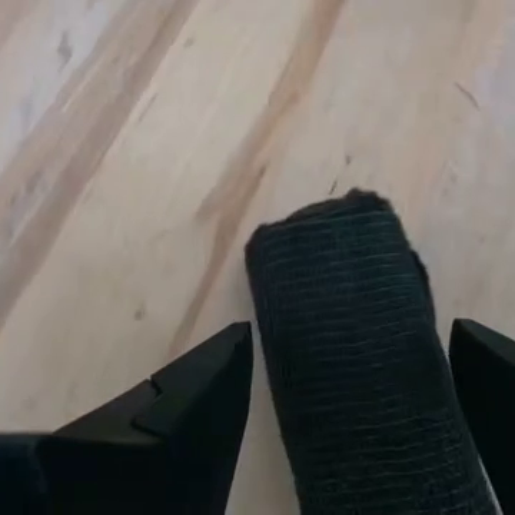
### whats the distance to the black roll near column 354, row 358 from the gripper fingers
Looks like 0.8 cm.

